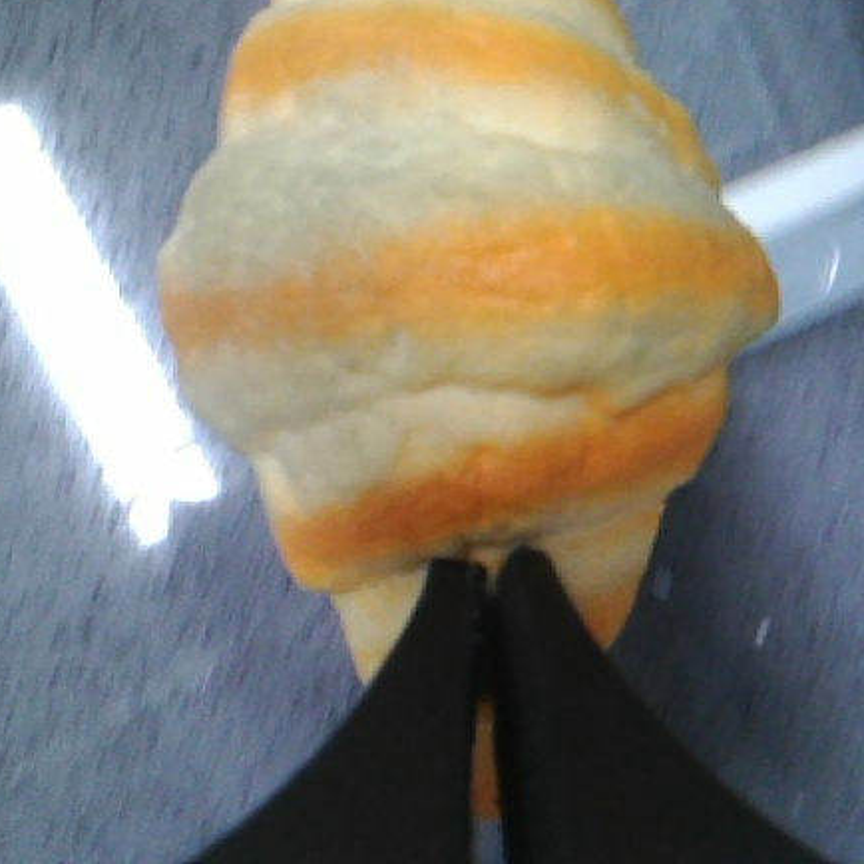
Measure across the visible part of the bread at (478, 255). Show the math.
Physical span ≈ 7.9 cm
Edge pixels: (205, 419), (694, 127)
Span in pixels = sqrt((694 - 205)^2 + (419 - 127)^2) = 570 px
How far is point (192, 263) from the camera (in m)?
0.12
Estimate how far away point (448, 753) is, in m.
0.07
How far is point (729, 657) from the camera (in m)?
0.27
